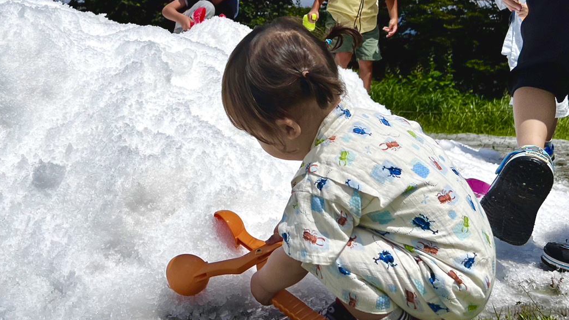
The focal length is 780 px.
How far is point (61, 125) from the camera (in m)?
1.57
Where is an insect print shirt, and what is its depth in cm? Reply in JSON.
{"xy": [383, 196], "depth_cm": 108.3}
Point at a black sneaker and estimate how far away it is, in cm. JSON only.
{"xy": [519, 193], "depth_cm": 138.9}
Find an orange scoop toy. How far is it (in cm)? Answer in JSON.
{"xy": [201, 271], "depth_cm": 125.9}
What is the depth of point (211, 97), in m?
1.75
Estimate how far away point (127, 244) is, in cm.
137.6
